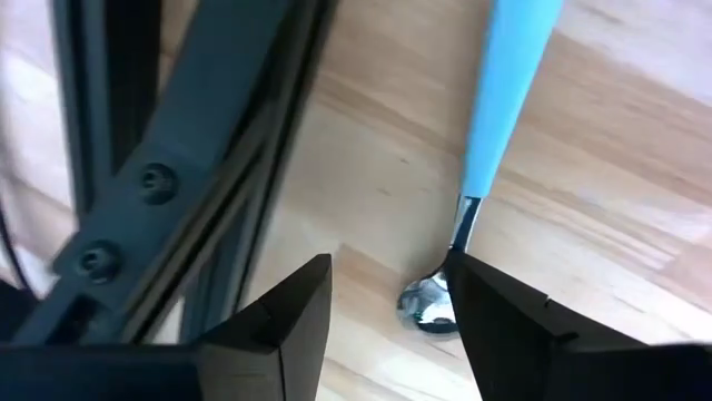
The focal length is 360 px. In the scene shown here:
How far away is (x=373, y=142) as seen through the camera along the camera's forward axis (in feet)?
0.36

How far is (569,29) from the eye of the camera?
0.262ft

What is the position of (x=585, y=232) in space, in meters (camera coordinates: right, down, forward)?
(0.063, 0.008, 0.100)

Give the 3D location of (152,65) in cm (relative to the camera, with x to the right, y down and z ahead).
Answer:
(-6.9, -4.7, 12.0)

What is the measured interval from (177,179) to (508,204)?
3.41 inches

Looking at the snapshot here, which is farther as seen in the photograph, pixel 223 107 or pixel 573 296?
pixel 573 296

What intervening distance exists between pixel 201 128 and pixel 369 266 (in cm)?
7.9

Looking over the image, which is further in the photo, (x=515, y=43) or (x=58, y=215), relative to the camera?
(x=58, y=215)

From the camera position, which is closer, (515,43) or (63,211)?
(515,43)

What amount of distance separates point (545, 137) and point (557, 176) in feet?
0.04

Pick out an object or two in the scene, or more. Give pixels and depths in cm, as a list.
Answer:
- metal bowl [432, 306]: 12.7 cm
- black frame rail [200, 191]: 7.7 cm
- light blue handle [506, 77]: 8.3 cm

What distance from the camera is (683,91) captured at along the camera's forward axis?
0.08 m

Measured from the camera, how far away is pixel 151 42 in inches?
4.56

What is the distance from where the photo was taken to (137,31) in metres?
0.11

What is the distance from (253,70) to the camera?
7.3cm

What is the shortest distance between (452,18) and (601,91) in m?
0.04

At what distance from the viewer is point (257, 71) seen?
0.242 feet

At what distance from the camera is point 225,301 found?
14.2 centimetres
